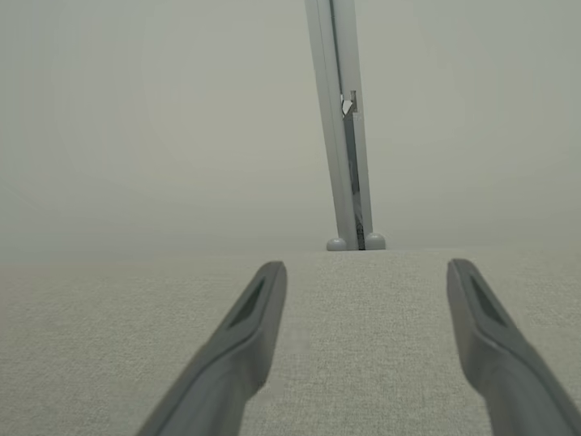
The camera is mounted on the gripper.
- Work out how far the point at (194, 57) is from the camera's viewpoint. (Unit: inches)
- Approx. 27.3 inches
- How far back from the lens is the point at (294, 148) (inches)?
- Approx. 28.2 inches
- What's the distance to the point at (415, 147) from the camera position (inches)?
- Approx. 26.4 inches
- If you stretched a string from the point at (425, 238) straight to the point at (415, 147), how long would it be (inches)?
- Approx. 7.0 inches
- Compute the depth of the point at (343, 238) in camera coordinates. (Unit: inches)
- Approx. 30.3 inches
